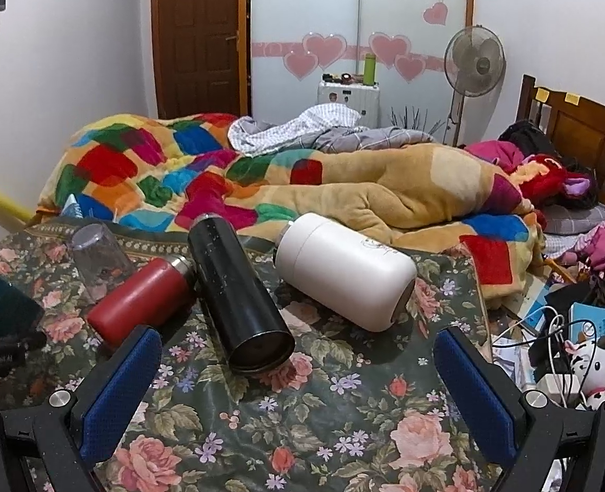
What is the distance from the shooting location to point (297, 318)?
0.33 metres

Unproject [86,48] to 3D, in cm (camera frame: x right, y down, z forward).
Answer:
(-138.7, -126.8, 144.1)

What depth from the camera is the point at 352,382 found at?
10.73 inches

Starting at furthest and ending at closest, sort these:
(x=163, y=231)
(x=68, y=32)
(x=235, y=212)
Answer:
(x=68, y=32)
(x=235, y=212)
(x=163, y=231)

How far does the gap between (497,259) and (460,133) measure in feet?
6.06

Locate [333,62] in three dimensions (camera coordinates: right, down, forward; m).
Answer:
(0.208, -1.177, 1.837)

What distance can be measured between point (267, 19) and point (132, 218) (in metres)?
1.75

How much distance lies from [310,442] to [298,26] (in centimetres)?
213.6

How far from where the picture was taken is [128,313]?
265 mm

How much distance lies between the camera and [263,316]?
0.26 metres

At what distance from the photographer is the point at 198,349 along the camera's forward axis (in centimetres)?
29.2

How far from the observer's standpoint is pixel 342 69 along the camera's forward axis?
73.29 inches

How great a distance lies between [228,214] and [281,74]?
161.3 cm

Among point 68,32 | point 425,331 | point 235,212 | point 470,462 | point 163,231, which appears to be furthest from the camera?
point 68,32

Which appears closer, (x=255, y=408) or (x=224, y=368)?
(x=255, y=408)

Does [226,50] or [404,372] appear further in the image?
[226,50]

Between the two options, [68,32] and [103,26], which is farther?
[103,26]

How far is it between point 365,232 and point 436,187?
18.5cm

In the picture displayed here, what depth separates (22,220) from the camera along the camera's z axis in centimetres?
107.1

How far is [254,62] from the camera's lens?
1.84m

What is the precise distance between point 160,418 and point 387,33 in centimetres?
221.9

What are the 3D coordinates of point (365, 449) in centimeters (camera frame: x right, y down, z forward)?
(5.2, 16.4, 22.1)

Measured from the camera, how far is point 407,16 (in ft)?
5.34
